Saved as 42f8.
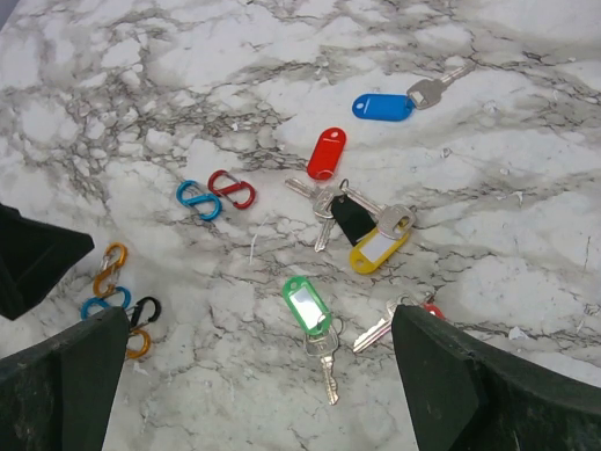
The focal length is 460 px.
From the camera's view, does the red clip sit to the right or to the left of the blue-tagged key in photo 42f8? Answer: Left
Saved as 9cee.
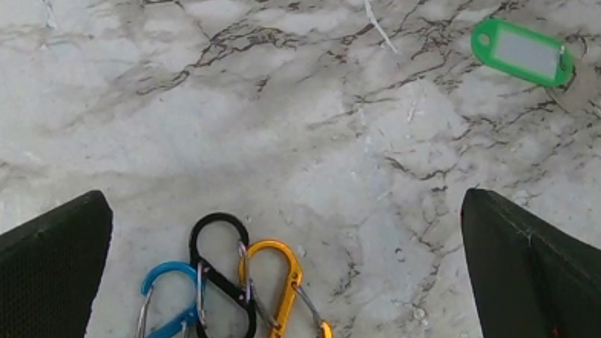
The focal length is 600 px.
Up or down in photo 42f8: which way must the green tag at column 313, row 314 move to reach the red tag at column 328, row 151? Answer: Up
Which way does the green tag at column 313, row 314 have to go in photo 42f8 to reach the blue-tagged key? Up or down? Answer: Up
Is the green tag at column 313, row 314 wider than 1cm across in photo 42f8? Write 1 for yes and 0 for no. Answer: 1
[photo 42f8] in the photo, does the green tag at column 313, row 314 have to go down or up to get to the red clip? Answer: Up
